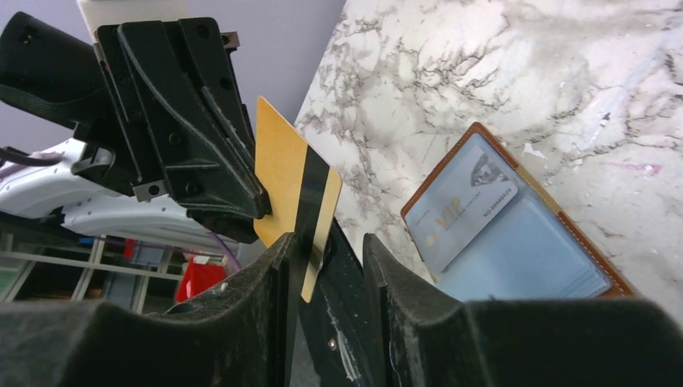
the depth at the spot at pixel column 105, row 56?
Maybe 180 mm.
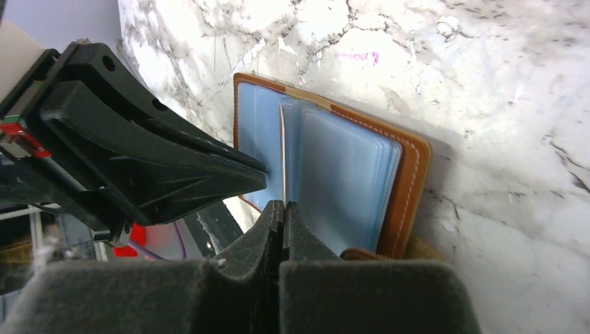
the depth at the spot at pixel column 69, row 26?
Maybe 533 mm.
